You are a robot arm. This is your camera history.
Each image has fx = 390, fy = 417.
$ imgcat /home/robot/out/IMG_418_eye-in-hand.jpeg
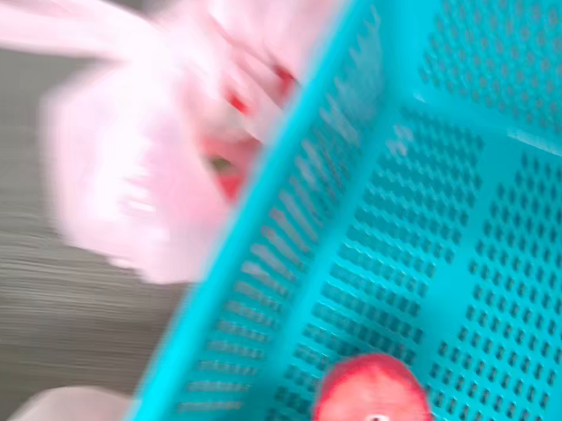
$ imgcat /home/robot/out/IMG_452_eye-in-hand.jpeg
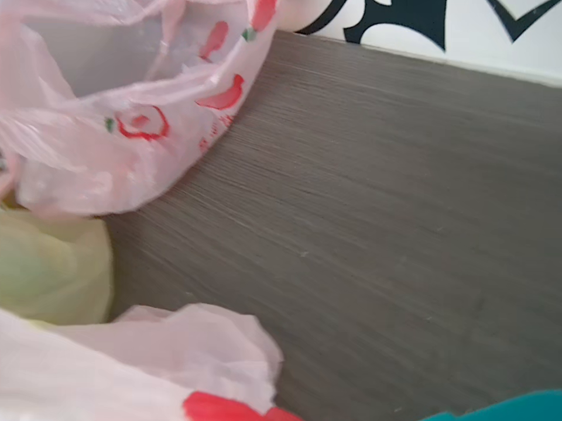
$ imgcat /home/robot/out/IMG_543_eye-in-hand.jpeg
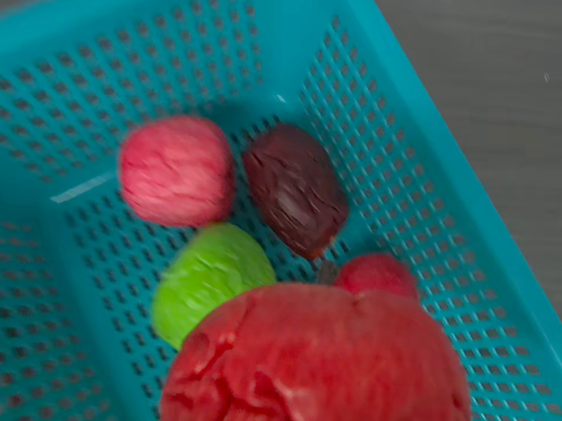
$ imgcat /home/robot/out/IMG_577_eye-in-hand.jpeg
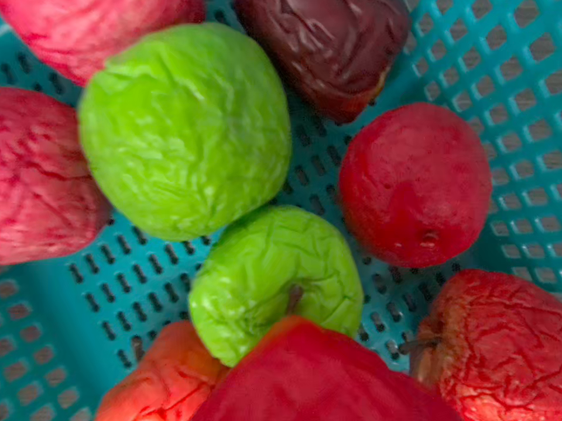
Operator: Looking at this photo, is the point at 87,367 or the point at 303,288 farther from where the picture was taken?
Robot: Probably the point at 87,367.
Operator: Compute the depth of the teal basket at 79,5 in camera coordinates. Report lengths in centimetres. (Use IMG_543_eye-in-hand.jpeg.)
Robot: Close to 20.0 cm.
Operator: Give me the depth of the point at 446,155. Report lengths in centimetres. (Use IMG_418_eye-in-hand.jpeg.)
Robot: That's 31.1 cm.
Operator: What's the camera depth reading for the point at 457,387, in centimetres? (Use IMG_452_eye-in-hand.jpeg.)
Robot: I'd estimate 24.2 cm.
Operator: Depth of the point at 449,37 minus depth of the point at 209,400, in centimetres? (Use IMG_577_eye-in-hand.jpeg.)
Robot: Close to 6.5 cm.
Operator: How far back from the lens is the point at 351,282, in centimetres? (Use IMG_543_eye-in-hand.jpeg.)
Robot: 22.4 cm.
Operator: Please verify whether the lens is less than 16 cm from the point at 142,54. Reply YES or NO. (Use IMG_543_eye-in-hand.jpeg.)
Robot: NO
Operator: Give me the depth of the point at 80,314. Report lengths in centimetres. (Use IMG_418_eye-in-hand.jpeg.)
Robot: Roughly 34.0 cm.
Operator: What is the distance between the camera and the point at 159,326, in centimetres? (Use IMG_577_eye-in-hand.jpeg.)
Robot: About 19.6 cm from the camera.
